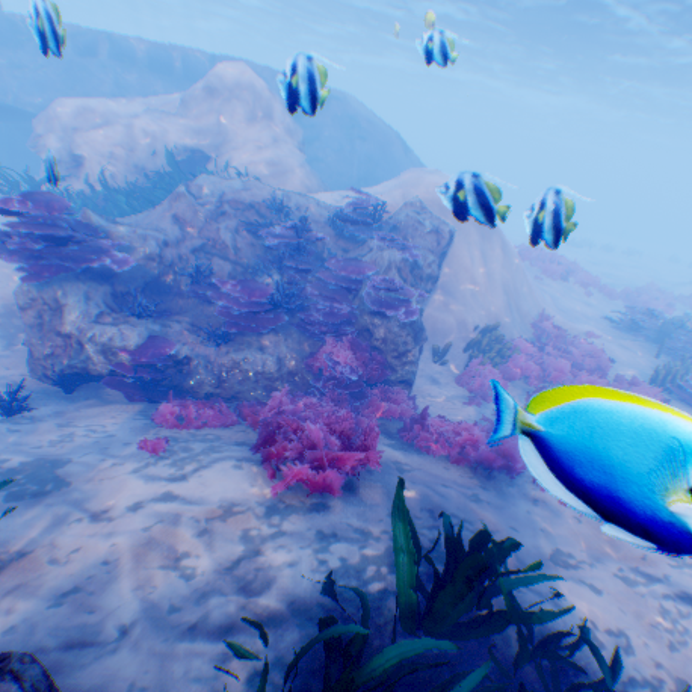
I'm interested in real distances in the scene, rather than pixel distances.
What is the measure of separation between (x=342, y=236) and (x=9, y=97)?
16671mm

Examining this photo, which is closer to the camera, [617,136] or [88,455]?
[88,455]

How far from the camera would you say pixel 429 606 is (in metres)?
3.65

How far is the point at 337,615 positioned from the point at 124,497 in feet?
8.05

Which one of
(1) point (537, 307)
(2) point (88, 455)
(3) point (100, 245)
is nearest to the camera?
(2) point (88, 455)

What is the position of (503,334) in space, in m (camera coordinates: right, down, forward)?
(4.40, -0.27, 13.18)

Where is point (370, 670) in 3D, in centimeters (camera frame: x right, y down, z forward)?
(15, 198, 278)

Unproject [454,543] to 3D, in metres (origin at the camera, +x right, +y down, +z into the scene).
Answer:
(0.80, 1.47, 3.42)

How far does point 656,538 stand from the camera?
1191 millimetres

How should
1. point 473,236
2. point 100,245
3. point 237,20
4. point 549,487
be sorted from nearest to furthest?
point 549,487
point 100,245
point 473,236
point 237,20

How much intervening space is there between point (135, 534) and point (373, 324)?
5.66 m

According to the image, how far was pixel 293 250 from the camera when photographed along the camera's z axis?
30.9 feet

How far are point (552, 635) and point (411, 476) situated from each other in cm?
260

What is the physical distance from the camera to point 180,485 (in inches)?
195

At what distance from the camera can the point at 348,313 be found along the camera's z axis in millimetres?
8774

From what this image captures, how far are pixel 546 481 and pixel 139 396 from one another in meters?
7.71

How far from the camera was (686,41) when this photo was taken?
87.1 ft

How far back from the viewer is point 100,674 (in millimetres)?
3055

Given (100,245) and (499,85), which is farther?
(499,85)

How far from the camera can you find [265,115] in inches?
635

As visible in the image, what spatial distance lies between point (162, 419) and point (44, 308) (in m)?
3.06

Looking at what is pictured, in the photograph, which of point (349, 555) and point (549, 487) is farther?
point (349, 555)

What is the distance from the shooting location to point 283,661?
10.6ft
